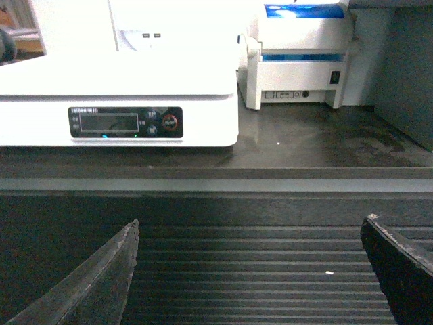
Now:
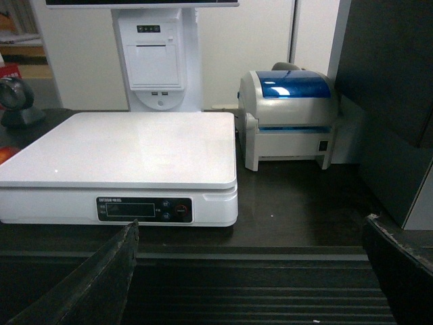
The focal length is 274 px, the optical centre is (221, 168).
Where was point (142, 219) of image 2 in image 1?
[124, 135]
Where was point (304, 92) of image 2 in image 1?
[314, 14]
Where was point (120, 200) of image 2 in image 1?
[97, 110]
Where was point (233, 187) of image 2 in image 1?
[232, 97]
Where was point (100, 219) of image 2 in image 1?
[73, 135]
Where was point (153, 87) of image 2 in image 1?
[144, 25]
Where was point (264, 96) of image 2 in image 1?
[268, 16]
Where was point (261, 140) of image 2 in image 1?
[264, 70]
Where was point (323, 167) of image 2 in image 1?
[335, 106]
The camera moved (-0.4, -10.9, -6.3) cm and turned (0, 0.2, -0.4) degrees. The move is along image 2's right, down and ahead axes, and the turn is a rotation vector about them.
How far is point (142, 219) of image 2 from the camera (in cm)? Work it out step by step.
In image 1: (124, 135)
Lens distortion: small
With the camera's turn undone = (124, 135) rotated by (0, -0.2, 0.4) degrees = (123, 134)
Disparity in y = 134 − 219 = -85 px
Pixels from centre = 134 − 168 = -34 px
Depth = (focal length × move down − pixels from centre × move ahead) ÷ disparity = (274 × (-10.9) − (-34) × (-6.3)) ÷ (-85) = (-2986.6 − 214.2) ÷ (-85) = -3200.8 ÷ (-85) = 37.7 cm
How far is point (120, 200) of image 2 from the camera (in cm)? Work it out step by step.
In image 1: (97, 110)
Lens distortion: small
With the camera's turn undone = (97, 110) rotated by (0, -0.2, 0.4) degrees = (96, 109)
Disparity in y = 109 − 200 = -91 px
Pixels from centre = 109 − 168 = -59 px
Depth = (focal length × move down − pixels from centre × move ahead) ÷ disparity = (274 × (-10.9) − (-59) × (-6.3)) ÷ (-91) = (-2986.6 − 371.7) ÷ (-91) = -3358.3 ÷ (-91) = 36.9 cm
